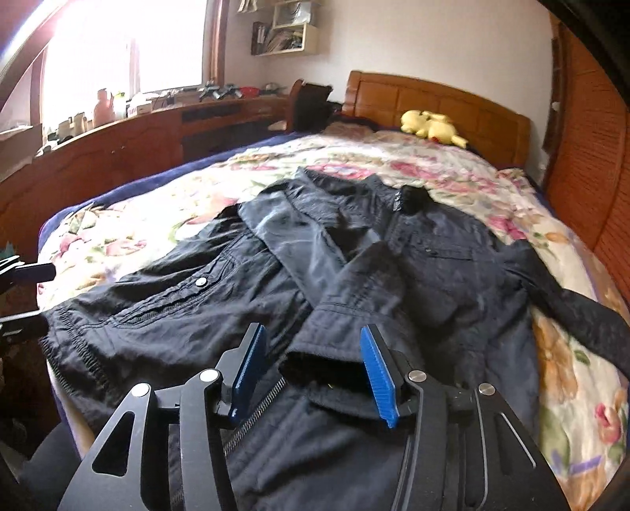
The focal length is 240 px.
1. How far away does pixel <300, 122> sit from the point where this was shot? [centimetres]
approx. 124.2 centimetres
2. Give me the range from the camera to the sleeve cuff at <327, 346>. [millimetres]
approx. 194 millimetres
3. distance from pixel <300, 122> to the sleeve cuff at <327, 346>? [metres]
approx. 1.398 metres
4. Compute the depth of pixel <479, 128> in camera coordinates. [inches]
approx. 47.4 inches
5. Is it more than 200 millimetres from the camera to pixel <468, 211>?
yes
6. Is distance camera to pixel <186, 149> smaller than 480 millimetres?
no
